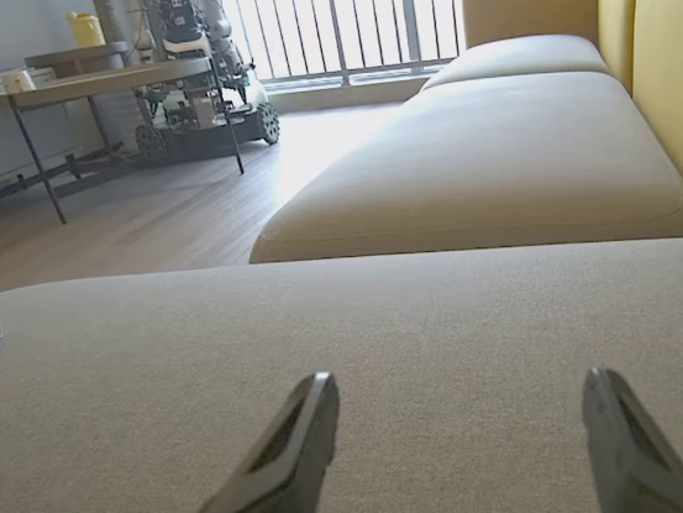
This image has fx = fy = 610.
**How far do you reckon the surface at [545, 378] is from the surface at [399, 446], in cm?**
8.7

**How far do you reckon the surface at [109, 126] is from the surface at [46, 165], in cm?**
49.1

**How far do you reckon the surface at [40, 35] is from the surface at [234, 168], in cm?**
137.9

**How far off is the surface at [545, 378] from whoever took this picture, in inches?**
12.0

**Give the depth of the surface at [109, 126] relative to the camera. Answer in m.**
3.443

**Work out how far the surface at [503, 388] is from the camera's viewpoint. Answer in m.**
0.305

